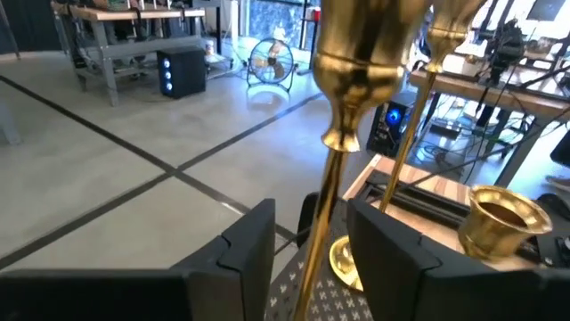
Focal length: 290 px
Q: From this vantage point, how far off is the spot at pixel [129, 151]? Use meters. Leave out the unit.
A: 2.32
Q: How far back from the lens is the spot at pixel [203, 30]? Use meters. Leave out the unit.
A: 3.84
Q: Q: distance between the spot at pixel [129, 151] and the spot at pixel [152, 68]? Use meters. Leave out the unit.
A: 1.68
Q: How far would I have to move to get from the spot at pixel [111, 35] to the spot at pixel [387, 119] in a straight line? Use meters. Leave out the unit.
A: 2.96
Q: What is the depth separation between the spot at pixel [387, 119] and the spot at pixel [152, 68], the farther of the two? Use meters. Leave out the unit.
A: 1.15
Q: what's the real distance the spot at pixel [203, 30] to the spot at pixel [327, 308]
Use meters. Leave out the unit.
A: 4.22
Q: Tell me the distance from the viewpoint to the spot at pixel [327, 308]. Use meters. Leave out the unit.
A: 0.25
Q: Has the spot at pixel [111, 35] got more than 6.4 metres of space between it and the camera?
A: no
